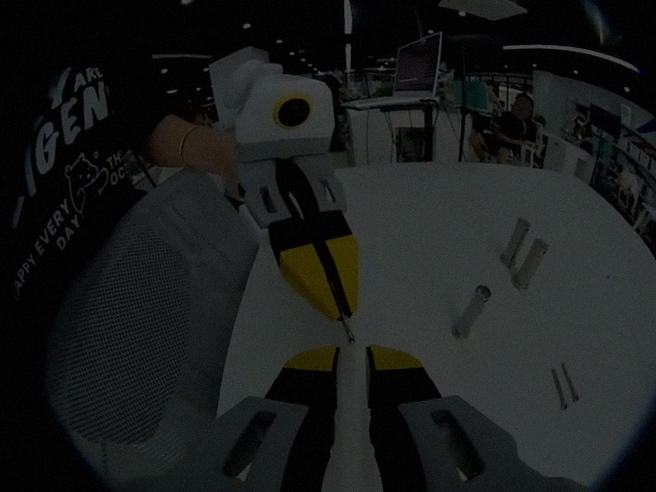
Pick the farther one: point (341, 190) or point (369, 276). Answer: point (369, 276)
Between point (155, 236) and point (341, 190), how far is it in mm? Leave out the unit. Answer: 237
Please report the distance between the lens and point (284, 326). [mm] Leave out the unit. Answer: 212
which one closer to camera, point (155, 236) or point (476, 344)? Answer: point (476, 344)
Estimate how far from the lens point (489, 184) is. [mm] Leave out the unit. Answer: 409
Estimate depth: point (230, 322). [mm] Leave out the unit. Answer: 283
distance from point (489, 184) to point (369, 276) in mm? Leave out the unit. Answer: 398
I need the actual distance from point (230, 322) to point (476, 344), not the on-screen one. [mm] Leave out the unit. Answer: 316
